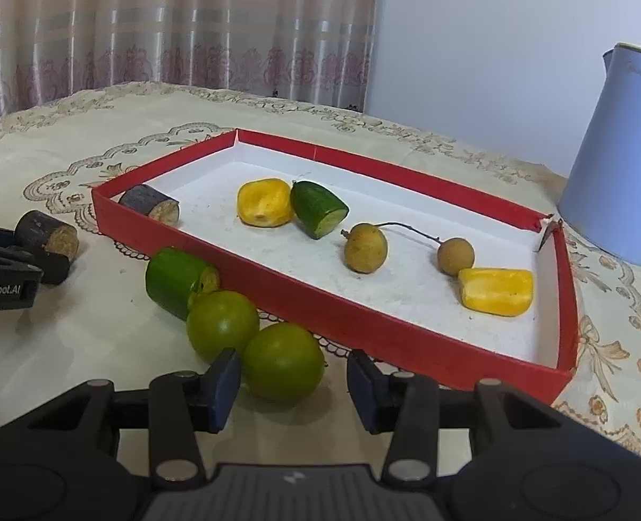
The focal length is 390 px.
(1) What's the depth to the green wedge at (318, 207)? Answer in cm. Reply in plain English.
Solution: The estimated depth of the green wedge at (318, 207) from the camera is 26.7 centimetres.
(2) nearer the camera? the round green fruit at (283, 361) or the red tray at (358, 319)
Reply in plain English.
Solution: Between the red tray at (358, 319) and the round green fruit at (283, 361), the nearer to the camera turns out to be the round green fruit.
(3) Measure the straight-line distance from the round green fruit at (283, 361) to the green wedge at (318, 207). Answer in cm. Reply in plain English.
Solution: Between the round green fruit at (283, 361) and the green wedge at (318, 207), the distance is 13.4 centimetres.
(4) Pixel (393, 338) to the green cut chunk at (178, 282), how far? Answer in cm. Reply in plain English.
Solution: The segment joining pixel (393, 338) and the green cut chunk at (178, 282) has a length of 10.8 centimetres.
